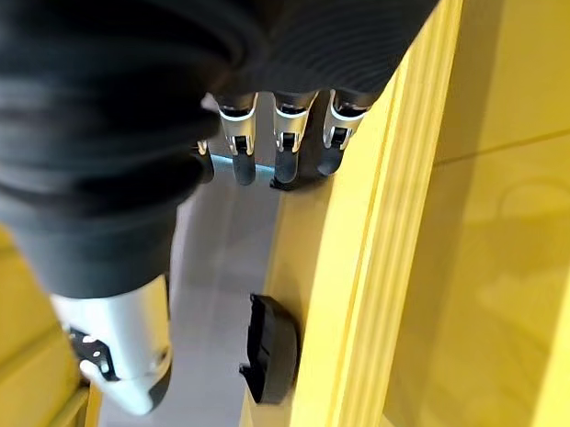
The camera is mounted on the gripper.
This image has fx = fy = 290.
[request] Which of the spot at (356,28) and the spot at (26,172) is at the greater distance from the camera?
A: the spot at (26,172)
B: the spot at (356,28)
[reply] B
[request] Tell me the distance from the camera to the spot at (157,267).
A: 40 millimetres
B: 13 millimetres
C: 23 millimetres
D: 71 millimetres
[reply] D
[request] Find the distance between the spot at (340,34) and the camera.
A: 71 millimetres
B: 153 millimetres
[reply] A
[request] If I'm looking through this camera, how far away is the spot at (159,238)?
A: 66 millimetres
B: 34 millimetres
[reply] A
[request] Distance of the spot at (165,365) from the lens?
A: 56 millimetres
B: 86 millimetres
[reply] B
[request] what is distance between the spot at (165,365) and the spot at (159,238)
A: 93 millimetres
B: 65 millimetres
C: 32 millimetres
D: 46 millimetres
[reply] D
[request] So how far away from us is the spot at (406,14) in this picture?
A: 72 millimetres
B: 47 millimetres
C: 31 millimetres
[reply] A
